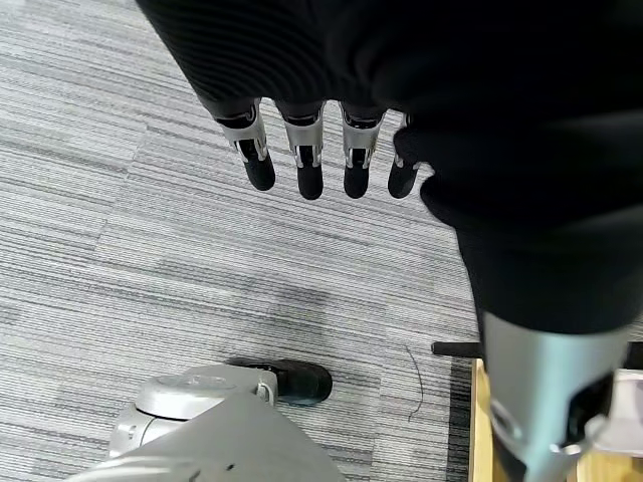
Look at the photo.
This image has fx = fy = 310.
pixel (x=109, y=400) vs pixel (x=176, y=204) nearer ... pixel (x=109, y=400)
range offset pixel (x=151, y=300) behind pixel (x=215, y=30) (centimeters) ... 50.6
direct distance pixel (x=215, y=30)–pixel (x=307, y=276) (centimeters) ... 58.2
pixel (x=176, y=204) → pixel (x=151, y=300) length (centimeters) ... 19.3
pixel (x=172, y=135) depth from viewpoint (centimeters) ... 66.2
estimated depth of pixel (x=307, y=276) (centimeters) ... 64.4
range to pixel (x=95, y=186) (centimeters) ... 60.6
